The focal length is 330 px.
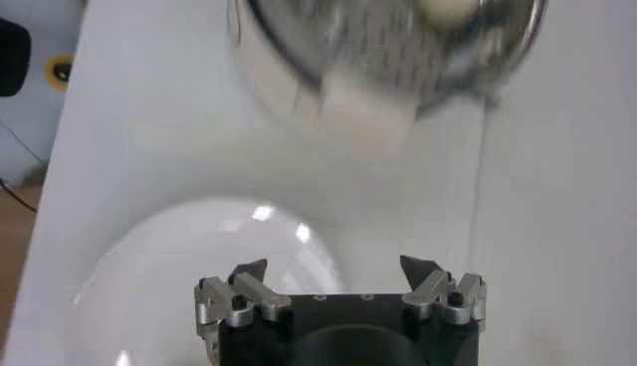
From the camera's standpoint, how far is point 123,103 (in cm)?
37.6

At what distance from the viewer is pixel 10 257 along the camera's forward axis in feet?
3.025

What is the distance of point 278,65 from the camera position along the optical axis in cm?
28.6

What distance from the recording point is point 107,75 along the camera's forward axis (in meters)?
0.372

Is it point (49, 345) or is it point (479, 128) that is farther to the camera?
point (479, 128)

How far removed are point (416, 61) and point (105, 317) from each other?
0.437 m

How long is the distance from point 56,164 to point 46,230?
2.81 inches

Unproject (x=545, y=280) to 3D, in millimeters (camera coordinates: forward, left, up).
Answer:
(423, -293, -120)

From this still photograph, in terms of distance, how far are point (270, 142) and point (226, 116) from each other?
0.063 m

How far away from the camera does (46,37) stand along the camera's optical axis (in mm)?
742

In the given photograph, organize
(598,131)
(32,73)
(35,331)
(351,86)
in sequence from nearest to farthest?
(351,86)
(35,331)
(598,131)
(32,73)

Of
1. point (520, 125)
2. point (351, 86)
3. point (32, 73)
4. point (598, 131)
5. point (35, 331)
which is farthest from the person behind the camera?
point (32, 73)

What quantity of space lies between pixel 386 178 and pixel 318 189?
10.8 centimetres

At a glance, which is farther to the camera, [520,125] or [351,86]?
[520,125]

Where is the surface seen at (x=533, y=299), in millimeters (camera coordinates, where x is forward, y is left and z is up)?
(433, -284, -147)

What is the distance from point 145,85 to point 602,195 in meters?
0.557

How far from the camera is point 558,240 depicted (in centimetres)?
41.8

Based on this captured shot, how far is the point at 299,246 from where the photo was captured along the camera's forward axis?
431 mm

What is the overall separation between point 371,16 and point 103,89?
308 millimetres

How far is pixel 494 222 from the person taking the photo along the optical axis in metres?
0.511

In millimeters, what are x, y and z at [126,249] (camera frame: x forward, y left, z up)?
(361, 215, -66)

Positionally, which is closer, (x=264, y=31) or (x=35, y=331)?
(x=264, y=31)

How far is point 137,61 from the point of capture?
0.382m
